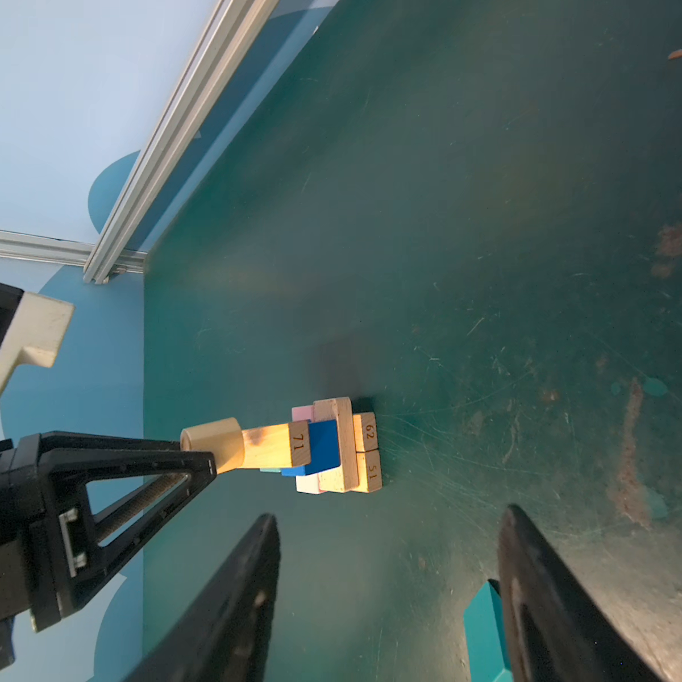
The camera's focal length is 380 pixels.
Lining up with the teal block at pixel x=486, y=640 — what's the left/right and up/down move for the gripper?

0.056 m to the right, 0.137 m down

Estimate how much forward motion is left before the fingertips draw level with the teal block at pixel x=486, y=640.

0.041 m

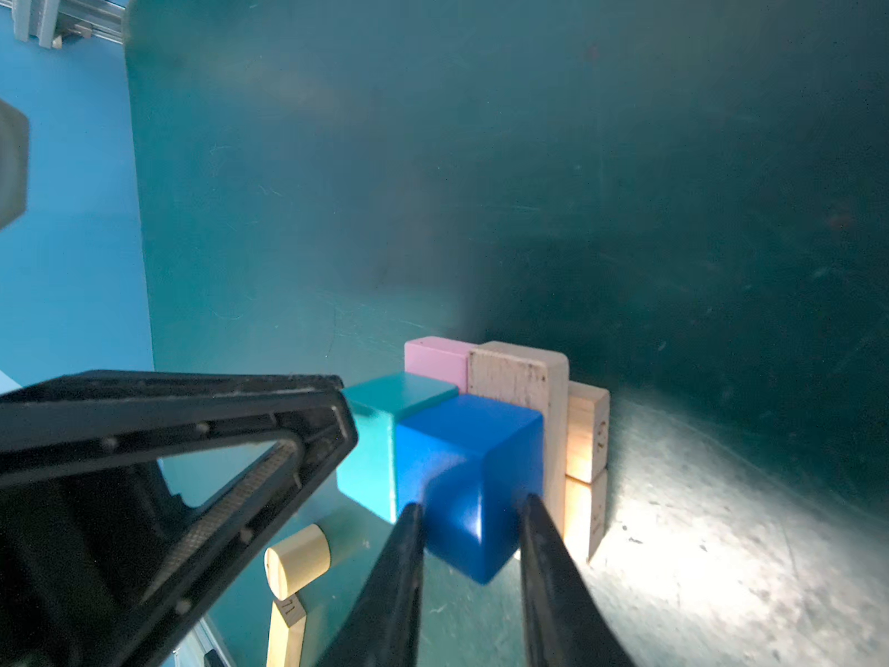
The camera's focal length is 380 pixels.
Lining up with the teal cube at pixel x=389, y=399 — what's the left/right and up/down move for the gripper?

0.020 m to the left, 0.015 m up

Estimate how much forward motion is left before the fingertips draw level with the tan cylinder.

0.083 m

